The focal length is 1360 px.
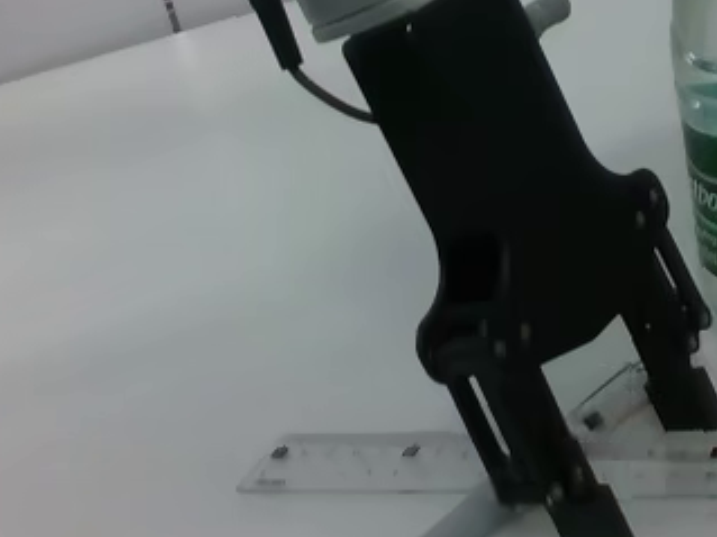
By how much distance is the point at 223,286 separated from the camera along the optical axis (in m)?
0.57

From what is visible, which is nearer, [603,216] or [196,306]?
[603,216]

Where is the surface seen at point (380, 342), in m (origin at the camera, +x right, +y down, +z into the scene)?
(0.008, 0.027, 0.504)

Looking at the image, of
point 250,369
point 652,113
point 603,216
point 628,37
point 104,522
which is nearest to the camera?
point 603,216

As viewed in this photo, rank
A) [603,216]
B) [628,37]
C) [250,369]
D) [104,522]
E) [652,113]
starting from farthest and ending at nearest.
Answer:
1. [628,37]
2. [652,113]
3. [250,369]
4. [104,522]
5. [603,216]

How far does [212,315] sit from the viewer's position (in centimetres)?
54.9

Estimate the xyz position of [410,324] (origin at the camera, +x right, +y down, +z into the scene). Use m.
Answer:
(0.019, 0.021, 0.510)

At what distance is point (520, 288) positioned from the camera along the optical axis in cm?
34.2

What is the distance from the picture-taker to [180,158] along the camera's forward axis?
0.69 meters

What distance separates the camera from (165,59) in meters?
0.82

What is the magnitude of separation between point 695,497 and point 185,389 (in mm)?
199

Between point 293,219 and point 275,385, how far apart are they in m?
0.13

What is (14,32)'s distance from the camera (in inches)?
33.18

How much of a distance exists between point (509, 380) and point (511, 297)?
0.02 meters

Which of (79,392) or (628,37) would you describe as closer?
(79,392)

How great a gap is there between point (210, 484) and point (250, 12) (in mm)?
476

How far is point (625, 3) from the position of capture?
0.74m

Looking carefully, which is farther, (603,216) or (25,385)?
(25,385)

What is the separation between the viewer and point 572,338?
352 millimetres

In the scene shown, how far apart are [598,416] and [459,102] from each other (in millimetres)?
138

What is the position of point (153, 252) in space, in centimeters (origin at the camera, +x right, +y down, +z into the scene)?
(-8.9, -0.7, 61.0)

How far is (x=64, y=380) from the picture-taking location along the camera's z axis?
0.53 m

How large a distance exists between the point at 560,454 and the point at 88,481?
18.6 centimetres
